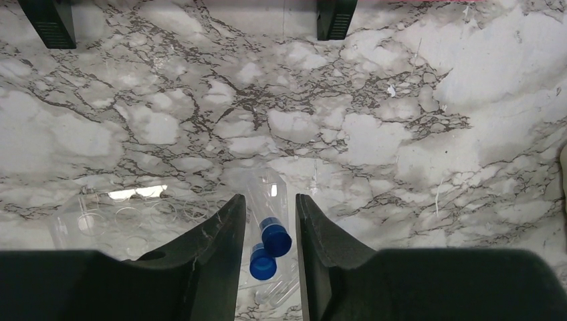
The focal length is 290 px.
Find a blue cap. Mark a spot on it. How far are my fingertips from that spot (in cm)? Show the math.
Where the fingertips would meet: pixel (272, 200), depth ≈ 14.9 cm
Blue cap: pixel (263, 262), depth ≈ 12.2 cm
Ahead = object depth - fingertip depth = 12.2 - 14.9 = -2.7 cm
Right of the fingertips ≈ -0.3 cm
Down from the fingertips ≈ 2.3 cm
Distance = √(ahead² + right² + down²) = √((-2.7)² + (-0.3)² + 2.3²) = 3.6 cm
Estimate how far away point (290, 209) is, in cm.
23.0
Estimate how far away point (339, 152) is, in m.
0.228
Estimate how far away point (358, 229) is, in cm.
25.4
